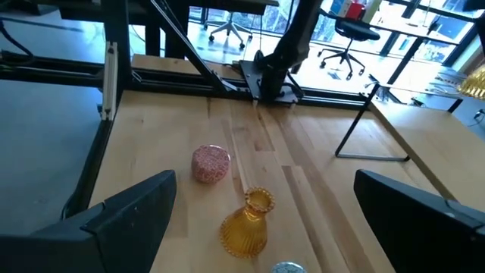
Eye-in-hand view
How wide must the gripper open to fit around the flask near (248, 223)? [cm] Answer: Around 6.0 centimeters.
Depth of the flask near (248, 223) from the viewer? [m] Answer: Around 0.324 meters.
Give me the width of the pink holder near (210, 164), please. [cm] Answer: Around 6.2 centimeters.
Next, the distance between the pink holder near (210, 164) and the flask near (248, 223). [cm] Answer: Around 11.9 centimeters.
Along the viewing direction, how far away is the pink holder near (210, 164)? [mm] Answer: Around 398 millimeters.
